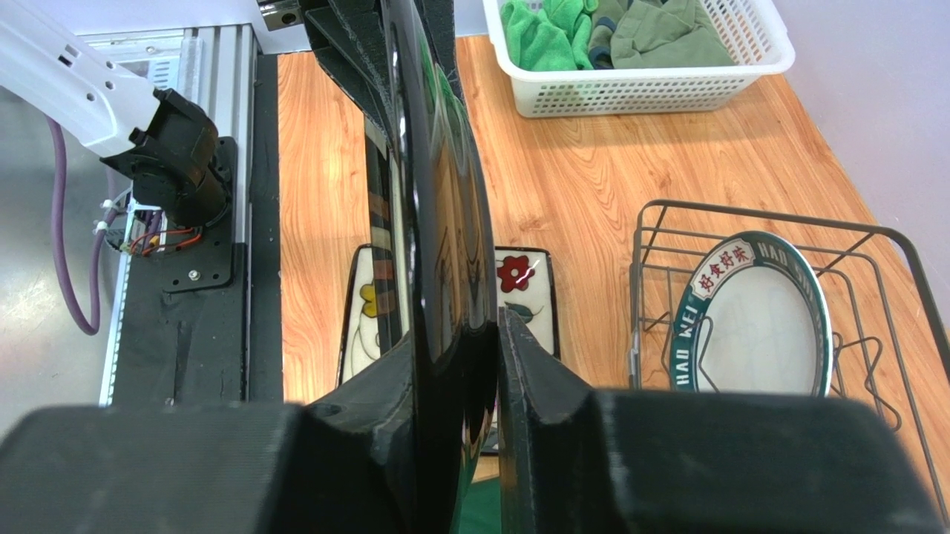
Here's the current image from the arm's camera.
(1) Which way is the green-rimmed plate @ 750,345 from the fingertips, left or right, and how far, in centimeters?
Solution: right: 23.7
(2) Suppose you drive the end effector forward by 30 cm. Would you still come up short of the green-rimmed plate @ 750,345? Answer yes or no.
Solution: No
